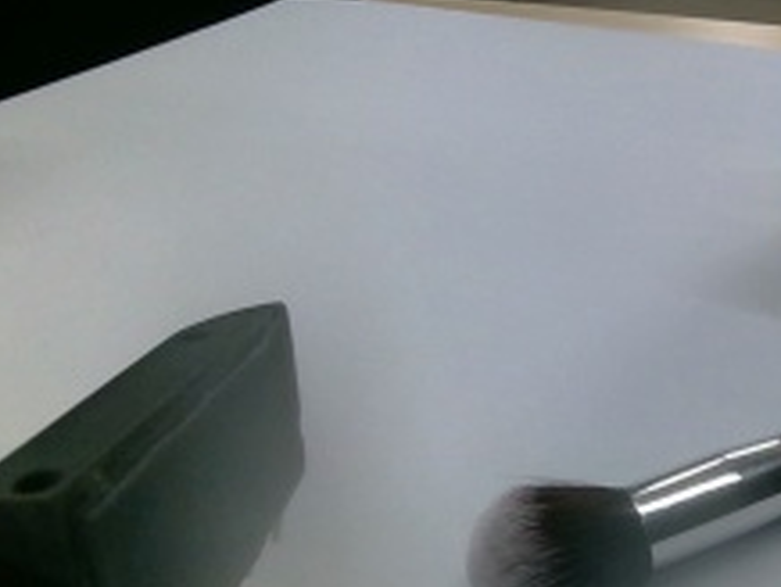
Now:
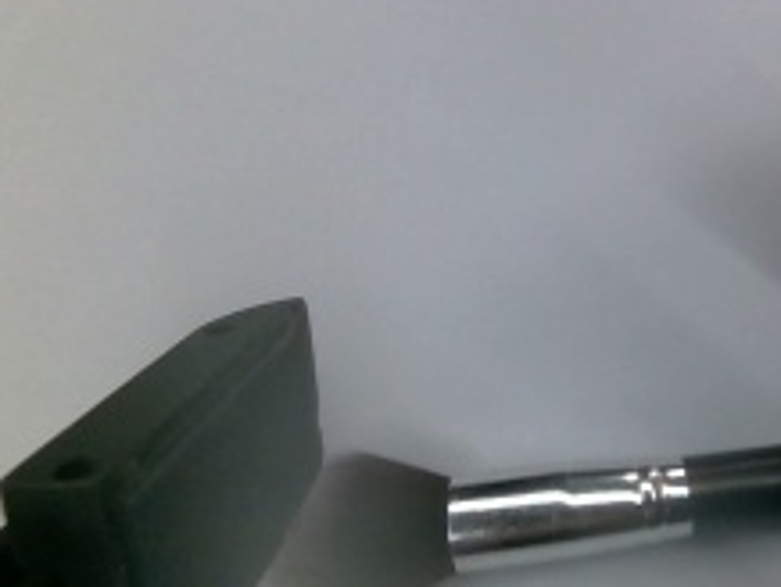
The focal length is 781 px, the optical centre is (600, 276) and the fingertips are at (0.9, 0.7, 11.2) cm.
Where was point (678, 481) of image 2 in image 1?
out of view
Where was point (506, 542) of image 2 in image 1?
[696, 519]
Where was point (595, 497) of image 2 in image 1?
[757, 462]
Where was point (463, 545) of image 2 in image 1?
[659, 531]
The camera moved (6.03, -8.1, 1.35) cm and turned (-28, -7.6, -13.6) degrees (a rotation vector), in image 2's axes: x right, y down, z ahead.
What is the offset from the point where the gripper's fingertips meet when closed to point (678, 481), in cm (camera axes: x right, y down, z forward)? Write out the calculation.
Same point in image 1: out of view, so can't triangulate
Depth ≈ 16.5 cm
Right of the camera = (x − centre x) × depth ÷ focal length = (678 − 600) × 16.5 ÷ 781 = 1.6 cm
Down from the camera = (y − centre y) × depth ÷ focal length = (481 − 276) × 16.5 ÷ 781 = 4.3 cm
From the fingertips = (right, down, depth) − fingertips = (1.6, 4.3, 16.5) − (0.9, 0.7, 11.2) = (0.7, 3.6, 5.3) cm
If I closed now, would that point be between the fingertips? no
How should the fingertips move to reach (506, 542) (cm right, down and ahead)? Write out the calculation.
Same point in image 1: (696, 519)
Lens distortion: small
Corrected for the turn = (696, 519) rotated by (28, 7.6, 13.6) degrees = (785, 160)
Disparity in y = 160 − 542 = -382 px
Pixels from centre = 160 − 276 = -116 px
Depth = (focal length × move down − pixels from centre × move ahead) ÷ disparity = (781 × (-8.1) − (-116) × 1.35) ÷ (-382) = (-6326.1 − (-156.6)) ÷ (-382) = -6169.5 ÷ (-382) = 16.2 cm
Right of the camera = (x − centre x) × depth ÷ focal length = (506 − 600) × 16.2 ÷ 781 = -1.9 cm
Down from the camera = (y − centre y) × depth ÷ focal length = (542 − 276) × 16.2 ÷ 781 = 5.5 cm
From the fingertips = (right, down, depth) − fingertips = (-1.9, 5.5, 16.2) − (0.9, 0.7, 11.2) = (-2.8, 4.8, 5.0) cm
If I closed now, would that point be between the fingertips? no
